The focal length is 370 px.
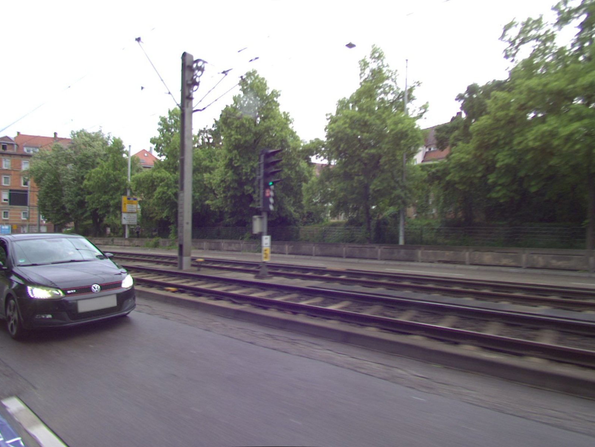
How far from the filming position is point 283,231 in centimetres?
3460

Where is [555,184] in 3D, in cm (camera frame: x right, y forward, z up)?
(1365, 2047, 198)

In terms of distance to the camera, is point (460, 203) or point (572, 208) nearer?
point (572, 208)

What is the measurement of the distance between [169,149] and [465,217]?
25205mm

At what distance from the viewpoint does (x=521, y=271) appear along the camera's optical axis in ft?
49.8

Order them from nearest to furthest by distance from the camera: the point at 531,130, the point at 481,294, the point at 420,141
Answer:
the point at 481,294
the point at 531,130
the point at 420,141

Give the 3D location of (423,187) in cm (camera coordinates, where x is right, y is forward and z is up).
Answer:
(797, 2412, 220)

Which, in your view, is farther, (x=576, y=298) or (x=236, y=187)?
(x=236, y=187)

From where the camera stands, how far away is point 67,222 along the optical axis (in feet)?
162

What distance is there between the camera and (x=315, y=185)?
2307 centimetres

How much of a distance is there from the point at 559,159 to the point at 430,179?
7567 mm

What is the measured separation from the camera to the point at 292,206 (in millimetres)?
31155

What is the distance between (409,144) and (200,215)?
23.5m

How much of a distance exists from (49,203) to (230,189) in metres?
35.9

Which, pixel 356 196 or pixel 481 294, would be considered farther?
pixel 356 196

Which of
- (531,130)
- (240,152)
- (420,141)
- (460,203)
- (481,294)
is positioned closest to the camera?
(481,294)

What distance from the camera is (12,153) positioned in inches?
2900

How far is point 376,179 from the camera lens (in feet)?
65.4

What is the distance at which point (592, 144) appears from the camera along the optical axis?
42.9 feet

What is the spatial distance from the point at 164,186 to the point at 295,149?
15.3m

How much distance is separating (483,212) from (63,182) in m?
46.5

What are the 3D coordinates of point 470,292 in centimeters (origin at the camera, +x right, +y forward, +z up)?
(362, 802, -141)

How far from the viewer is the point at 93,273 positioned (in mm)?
6512
